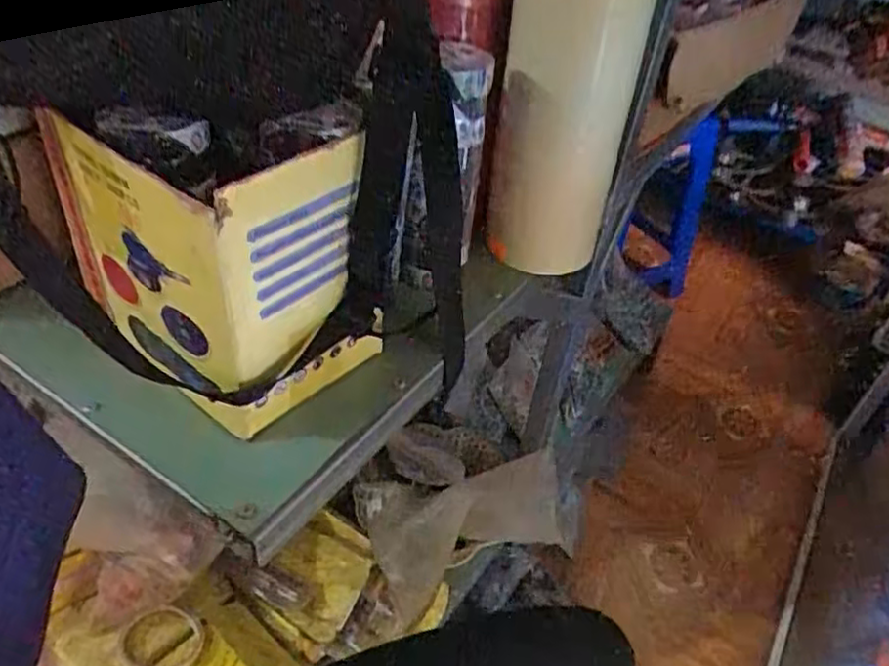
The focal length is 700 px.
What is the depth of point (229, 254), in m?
0.398
